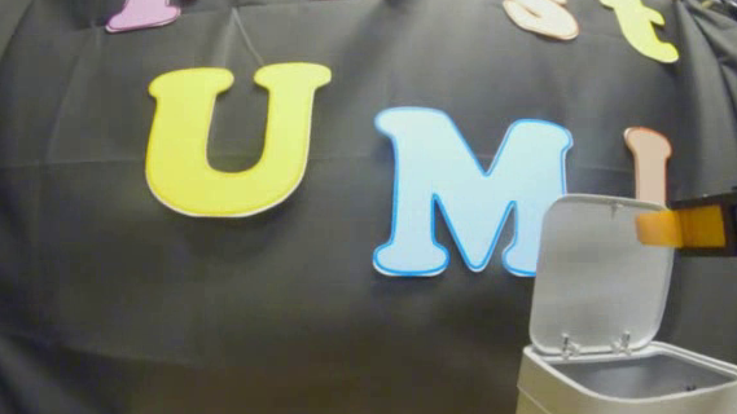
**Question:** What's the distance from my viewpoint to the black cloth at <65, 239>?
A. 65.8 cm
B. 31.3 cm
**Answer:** A.

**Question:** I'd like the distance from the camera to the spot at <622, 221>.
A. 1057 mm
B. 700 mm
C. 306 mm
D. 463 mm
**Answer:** D.

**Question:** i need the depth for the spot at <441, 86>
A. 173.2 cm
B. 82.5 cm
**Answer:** B.

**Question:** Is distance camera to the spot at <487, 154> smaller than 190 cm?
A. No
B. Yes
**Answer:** B.

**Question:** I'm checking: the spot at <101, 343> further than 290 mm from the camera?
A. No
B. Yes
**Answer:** B.

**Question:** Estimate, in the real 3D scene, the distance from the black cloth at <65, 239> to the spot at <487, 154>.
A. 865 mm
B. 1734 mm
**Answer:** A.

